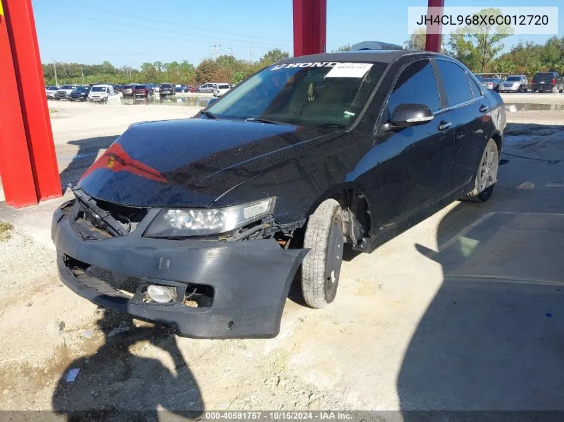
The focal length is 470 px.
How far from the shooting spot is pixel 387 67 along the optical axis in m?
3.61

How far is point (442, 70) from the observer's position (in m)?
4.32

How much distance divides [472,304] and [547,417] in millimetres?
1059

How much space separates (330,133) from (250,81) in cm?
151

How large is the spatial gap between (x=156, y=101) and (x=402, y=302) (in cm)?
3876

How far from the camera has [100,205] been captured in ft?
9.14

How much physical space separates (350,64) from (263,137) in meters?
1.26

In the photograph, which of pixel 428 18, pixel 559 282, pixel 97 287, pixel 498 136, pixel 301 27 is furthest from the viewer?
pixel 428 18

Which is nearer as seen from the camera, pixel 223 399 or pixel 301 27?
pixel 223 399

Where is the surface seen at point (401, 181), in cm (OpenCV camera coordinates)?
(88, -22, 348)

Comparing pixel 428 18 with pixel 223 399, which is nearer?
pixel 223 399

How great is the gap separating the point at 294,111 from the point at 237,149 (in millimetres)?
921

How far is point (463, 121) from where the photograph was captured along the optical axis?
4332mm

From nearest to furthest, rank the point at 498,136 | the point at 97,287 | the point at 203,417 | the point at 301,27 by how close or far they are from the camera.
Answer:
the point at 203,417 → the point at 97,287 → the point at 498,136 → the point at 301,27

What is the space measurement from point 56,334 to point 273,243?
1.62 metres

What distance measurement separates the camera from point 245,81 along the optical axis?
4.36 meters

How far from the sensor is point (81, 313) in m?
3.23

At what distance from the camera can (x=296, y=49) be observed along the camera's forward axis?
7895 millimetres

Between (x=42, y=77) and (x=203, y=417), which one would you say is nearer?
(x=203, y=417)

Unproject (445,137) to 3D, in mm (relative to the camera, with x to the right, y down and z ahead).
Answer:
(1387, -628, 3992)

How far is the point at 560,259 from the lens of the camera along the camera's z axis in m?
3.86

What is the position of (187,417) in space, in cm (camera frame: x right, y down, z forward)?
(-45, 99, 225)

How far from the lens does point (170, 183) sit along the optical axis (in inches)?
99.1
